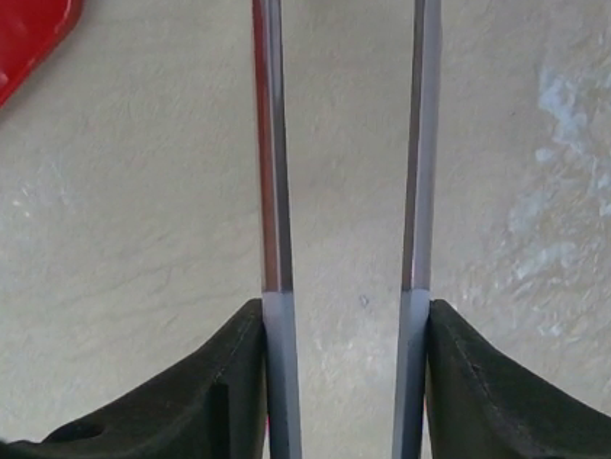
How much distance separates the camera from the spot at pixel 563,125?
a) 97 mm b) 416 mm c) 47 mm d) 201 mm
d

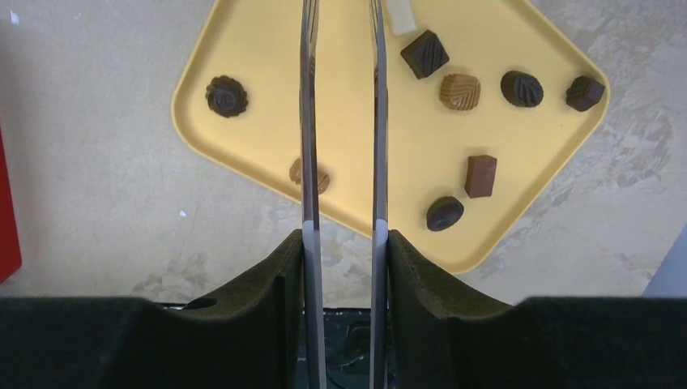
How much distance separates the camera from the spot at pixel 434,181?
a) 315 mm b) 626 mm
a

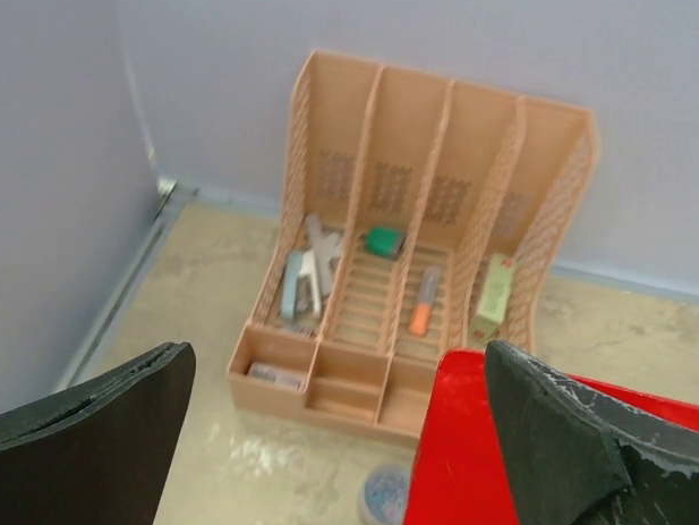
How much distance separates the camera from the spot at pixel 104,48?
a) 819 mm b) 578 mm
b

